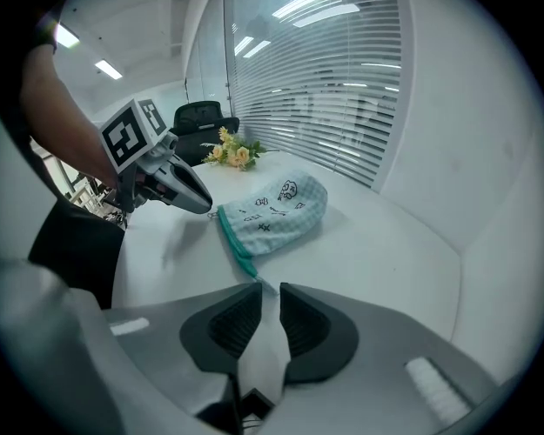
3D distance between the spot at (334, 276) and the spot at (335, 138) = 459 mm
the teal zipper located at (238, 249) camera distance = 188 mm
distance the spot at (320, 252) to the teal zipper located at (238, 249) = 131 mm
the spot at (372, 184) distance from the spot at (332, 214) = 243 mm
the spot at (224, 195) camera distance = 327 mm
